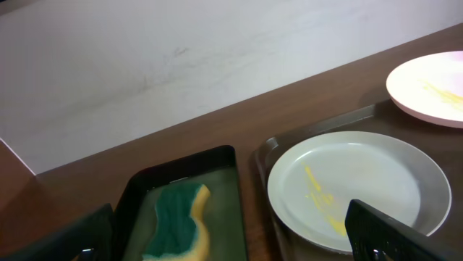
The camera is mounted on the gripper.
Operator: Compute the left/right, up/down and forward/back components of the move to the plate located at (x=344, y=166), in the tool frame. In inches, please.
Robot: 6.0 right, then 4.4 down, then 7.6 forward
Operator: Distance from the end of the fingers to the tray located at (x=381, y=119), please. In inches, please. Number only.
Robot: 14.8
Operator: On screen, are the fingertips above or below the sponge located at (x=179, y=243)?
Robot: above
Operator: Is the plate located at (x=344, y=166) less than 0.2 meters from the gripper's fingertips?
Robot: no
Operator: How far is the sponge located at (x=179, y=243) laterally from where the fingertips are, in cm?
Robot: 5.8 left
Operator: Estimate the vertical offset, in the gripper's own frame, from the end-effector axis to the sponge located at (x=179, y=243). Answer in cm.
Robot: 15.3 down
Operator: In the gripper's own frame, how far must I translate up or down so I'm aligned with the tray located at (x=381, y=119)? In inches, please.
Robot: 3.0 down
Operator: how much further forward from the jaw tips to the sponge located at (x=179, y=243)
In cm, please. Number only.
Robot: 10.7
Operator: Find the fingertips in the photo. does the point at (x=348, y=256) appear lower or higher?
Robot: lower
